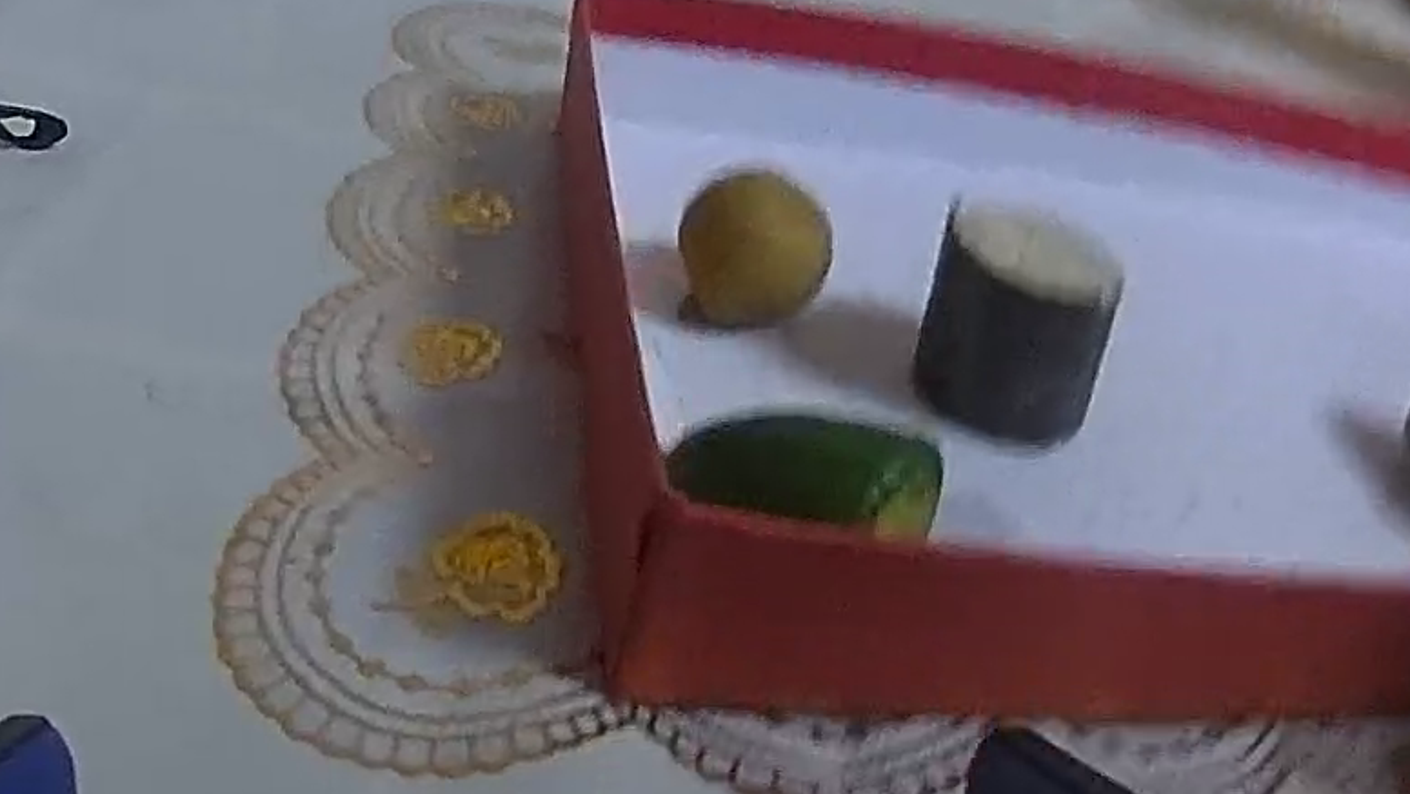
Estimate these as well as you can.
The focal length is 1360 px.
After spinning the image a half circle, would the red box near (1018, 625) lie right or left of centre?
Left
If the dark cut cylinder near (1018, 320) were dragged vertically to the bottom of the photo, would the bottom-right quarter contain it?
Yes
